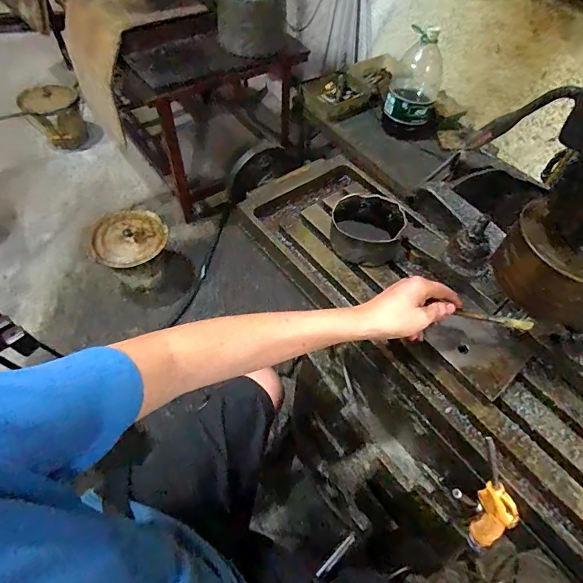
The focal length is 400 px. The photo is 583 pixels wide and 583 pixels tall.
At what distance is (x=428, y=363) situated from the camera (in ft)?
1.731

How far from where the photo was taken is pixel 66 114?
188.2 centimetres

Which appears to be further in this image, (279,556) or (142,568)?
(279,556)

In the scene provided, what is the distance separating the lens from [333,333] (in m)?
0.429

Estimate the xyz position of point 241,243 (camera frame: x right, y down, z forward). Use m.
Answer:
(-0.217, -0.211, 1.739)

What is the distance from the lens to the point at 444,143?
4.791ft

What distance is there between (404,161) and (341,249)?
3.562 feet

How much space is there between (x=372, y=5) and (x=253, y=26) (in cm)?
85.3

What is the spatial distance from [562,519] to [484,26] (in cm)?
170.0

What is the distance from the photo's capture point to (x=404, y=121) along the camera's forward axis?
144.1cm

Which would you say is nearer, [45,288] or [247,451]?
[247,451]

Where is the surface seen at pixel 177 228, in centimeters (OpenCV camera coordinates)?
(-48.5, -27.3, 172.0)

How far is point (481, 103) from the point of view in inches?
62.11

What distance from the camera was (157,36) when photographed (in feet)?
4.500

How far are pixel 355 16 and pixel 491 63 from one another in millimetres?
758

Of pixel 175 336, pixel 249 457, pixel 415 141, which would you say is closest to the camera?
pixel 175 336

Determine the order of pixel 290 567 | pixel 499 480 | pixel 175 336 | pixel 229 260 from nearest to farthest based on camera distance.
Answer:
pixel 175 336 < pixel 499 480 < pixel 290 567 < pixel 229 260

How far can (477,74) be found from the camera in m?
1.563

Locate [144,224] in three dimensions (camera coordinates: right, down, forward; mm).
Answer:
(-523, -241, 1443)

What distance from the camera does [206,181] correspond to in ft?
6.052

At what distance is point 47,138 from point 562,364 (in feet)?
7.565

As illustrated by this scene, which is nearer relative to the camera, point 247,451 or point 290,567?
point 290,567

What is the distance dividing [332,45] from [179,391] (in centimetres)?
213.3
